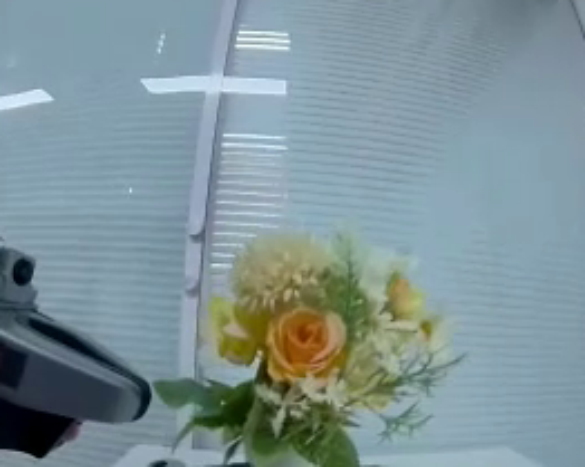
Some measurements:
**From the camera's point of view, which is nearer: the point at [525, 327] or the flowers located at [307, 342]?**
The flowers located at [307, 342].

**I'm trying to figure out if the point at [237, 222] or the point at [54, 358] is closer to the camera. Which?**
The point at [54, 358].

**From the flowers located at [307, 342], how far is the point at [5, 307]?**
180mm.

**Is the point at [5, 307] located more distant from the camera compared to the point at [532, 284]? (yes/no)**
No.

